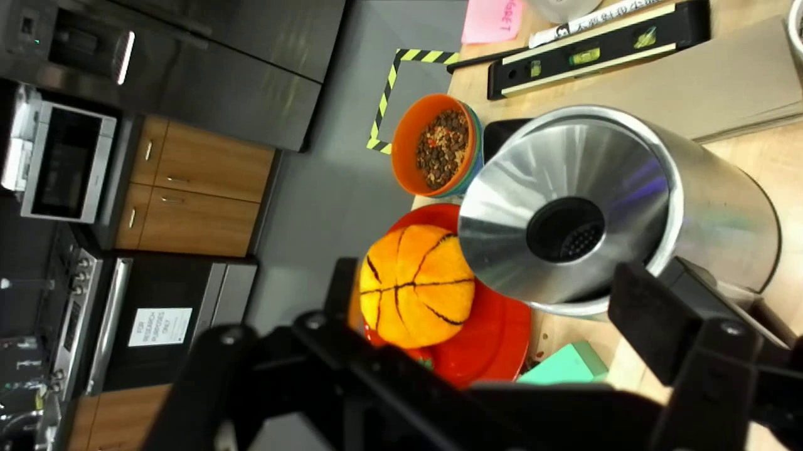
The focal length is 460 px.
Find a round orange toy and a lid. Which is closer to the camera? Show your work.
Round orange toy: pixel (416, 276), depth: about 49.1 cm
Lid: pixel (564, 207), depth: about 23.3 cm
Comparison: 23.3 < 49.1
Closer: lid
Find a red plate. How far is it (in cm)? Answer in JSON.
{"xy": [480, 356], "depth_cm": 53.0}
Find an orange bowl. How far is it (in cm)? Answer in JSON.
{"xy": [433, 104], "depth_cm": 55.2}
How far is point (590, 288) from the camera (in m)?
0.236
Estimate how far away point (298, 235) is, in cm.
251.1
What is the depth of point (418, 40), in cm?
205.1
